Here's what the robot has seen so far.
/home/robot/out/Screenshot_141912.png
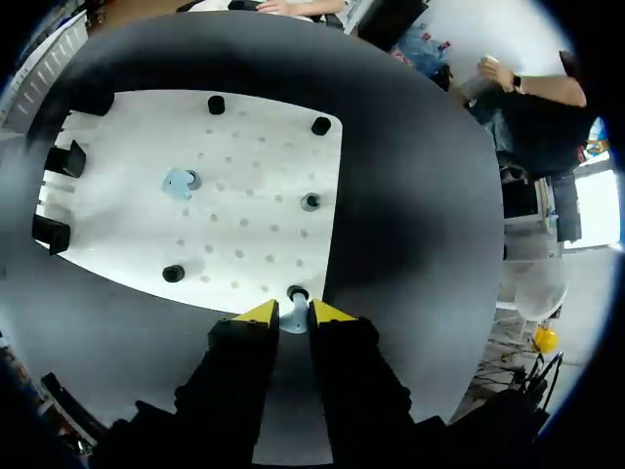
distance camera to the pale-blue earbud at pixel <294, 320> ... 9.5 centimetres
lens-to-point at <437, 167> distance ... 19.3 centimetres
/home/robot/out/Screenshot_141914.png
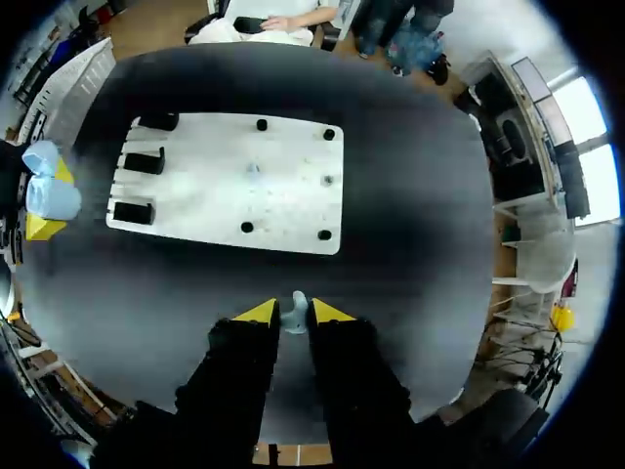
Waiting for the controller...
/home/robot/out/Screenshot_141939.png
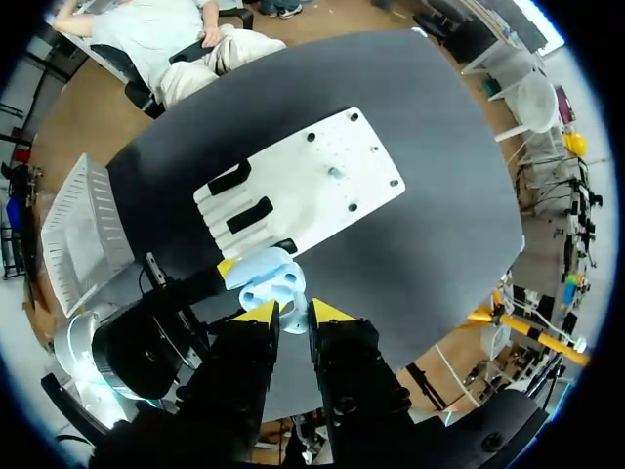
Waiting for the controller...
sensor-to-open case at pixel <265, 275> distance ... 13.1 centimetres
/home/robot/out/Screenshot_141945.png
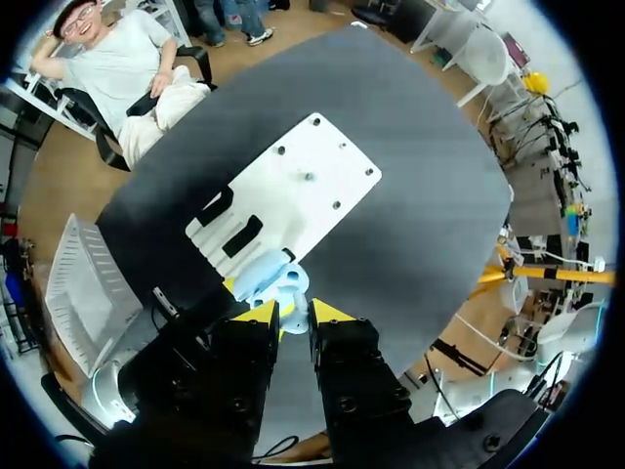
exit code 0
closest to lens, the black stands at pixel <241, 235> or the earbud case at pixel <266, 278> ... the earbud case
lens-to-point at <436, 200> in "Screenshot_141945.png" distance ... 33.4 centimetres
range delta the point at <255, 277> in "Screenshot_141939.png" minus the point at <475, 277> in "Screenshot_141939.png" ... -19.1 centimetres
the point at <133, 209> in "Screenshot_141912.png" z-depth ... 10.9 centimetres
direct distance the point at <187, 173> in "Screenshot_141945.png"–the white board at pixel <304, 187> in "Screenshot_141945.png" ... 20.1 centimetres
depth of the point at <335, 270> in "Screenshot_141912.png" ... 14.9 centimetres
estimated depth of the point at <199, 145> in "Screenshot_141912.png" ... 12.5 centimetres
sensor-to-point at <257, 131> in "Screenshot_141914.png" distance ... 22.1 centimetres
